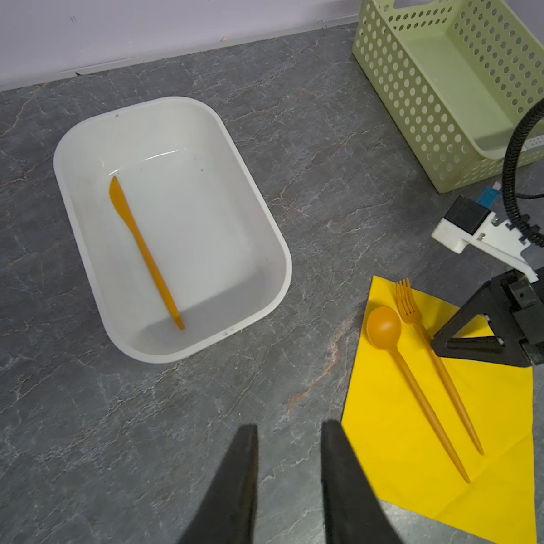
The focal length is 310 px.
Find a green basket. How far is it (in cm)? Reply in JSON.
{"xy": [458, 69], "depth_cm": 50.5}
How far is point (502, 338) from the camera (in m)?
0.27
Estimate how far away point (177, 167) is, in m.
0.37
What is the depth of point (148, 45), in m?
0.45
